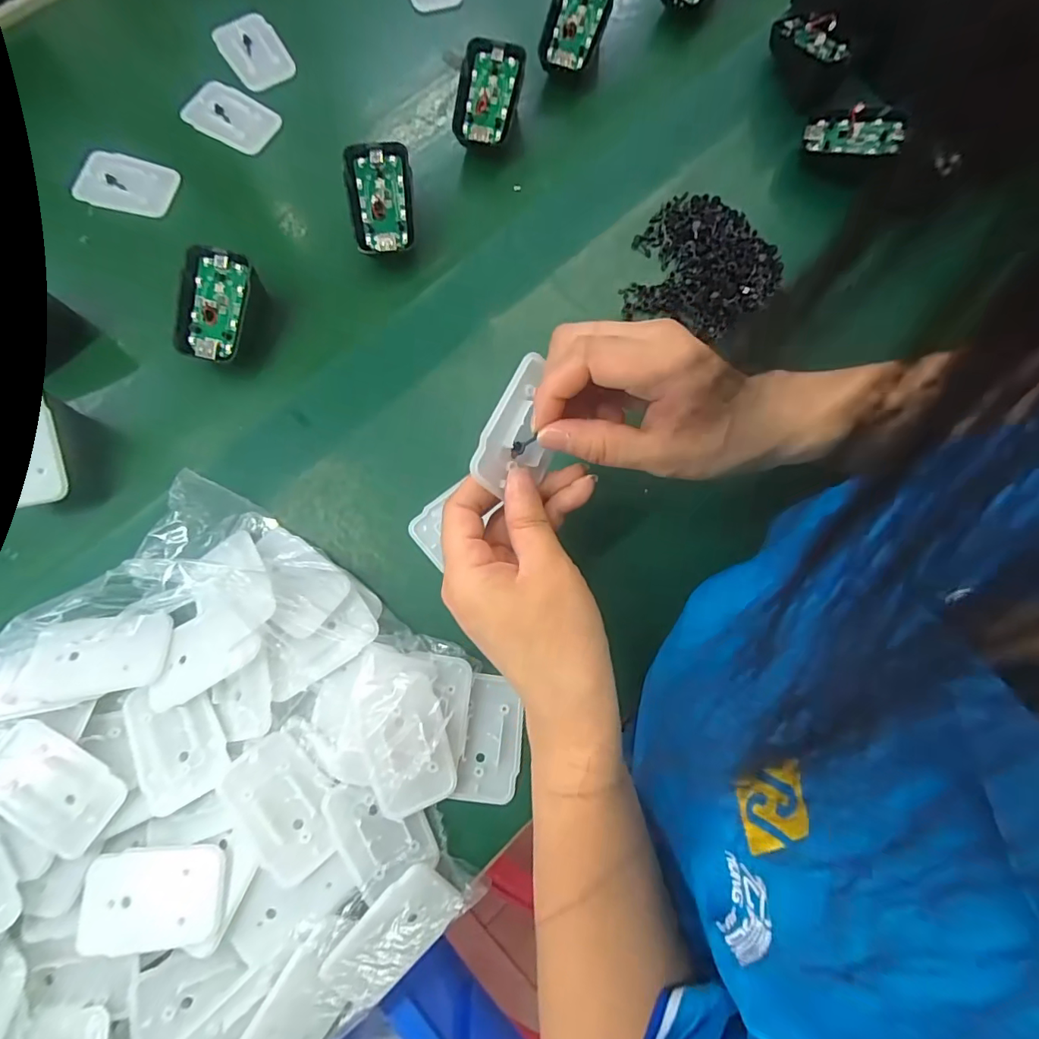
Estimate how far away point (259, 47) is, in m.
0.387
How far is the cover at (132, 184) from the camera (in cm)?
36.5
